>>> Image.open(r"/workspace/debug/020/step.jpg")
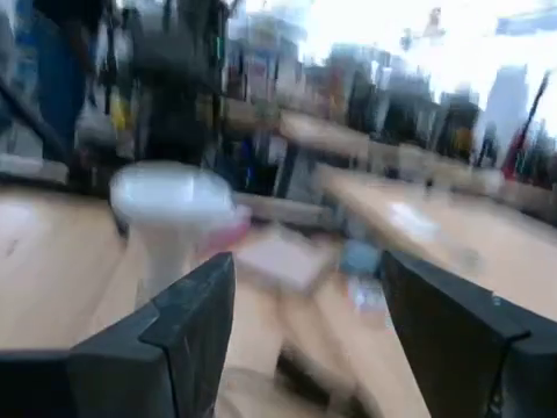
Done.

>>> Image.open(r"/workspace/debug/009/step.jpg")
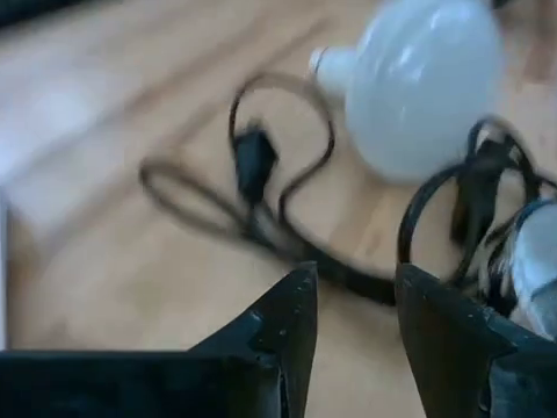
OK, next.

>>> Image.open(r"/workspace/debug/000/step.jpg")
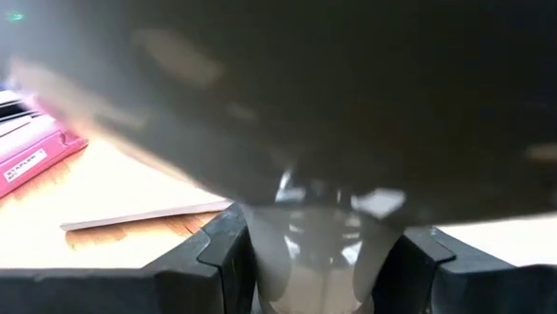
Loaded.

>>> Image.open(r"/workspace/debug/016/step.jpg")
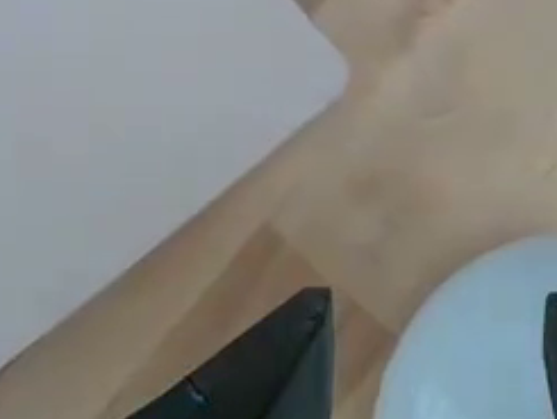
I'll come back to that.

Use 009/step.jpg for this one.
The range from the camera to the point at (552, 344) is 5.6 centimetres.
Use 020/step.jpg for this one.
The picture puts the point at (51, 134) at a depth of 65.1 centimetres.
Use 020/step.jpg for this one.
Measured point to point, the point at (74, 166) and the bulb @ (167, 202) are 49.4 centimetres apart.
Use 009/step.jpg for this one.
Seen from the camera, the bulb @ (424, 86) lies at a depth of 16.7 centimetres.
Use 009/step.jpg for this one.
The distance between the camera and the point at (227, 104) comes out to 25.8 centimetres.
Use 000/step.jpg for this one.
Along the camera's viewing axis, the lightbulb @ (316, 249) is 6.6 centimetres out.
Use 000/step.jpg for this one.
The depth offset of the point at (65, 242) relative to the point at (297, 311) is 13.0 centimetres.
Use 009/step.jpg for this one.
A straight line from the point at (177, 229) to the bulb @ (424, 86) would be 13.3 centimetres long.
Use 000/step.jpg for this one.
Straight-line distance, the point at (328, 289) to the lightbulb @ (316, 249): 1.2 centimetres.
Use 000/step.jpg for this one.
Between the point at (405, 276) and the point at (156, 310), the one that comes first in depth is the point at (156, 310).
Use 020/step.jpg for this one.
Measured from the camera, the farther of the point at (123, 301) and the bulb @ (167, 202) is the point at (123, 301).
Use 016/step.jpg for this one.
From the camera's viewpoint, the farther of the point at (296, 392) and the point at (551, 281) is the point at (551, 281).
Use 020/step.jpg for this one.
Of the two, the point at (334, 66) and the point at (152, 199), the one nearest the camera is the point at (152, 199).
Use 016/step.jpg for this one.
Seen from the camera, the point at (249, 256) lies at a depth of 17.7 centimetres.
